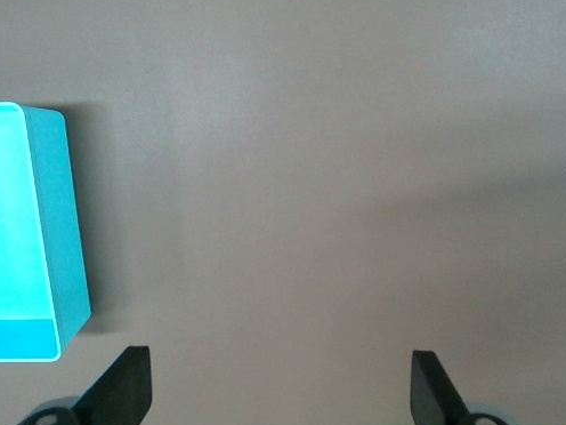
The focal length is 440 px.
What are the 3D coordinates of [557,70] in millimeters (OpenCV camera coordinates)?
(358, -185, 550)

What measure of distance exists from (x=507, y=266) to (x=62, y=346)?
61.1 cm

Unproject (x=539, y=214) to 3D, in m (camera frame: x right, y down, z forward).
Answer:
(0.357, 0.002, 0.592)

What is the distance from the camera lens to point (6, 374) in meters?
0.705

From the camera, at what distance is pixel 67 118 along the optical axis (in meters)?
0.609

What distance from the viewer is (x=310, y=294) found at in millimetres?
641

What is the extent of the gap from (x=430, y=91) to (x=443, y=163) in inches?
3.83

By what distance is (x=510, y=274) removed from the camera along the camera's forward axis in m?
0.614

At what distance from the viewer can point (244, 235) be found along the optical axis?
2.061 feet

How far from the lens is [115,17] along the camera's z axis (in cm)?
57.5

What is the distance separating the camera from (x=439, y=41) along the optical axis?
55.3cm

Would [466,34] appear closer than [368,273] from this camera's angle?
Yes

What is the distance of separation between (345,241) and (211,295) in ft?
0.686

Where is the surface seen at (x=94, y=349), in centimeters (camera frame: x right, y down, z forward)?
(-28.5, 20.6, 68.5)

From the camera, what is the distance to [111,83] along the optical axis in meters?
0.594

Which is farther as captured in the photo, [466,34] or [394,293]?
[394,293]

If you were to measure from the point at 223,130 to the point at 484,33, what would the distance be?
0.362 m

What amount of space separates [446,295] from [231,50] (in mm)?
451

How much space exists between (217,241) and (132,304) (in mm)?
162

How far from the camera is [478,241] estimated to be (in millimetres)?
607

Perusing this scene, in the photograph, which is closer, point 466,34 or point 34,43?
point 466,34
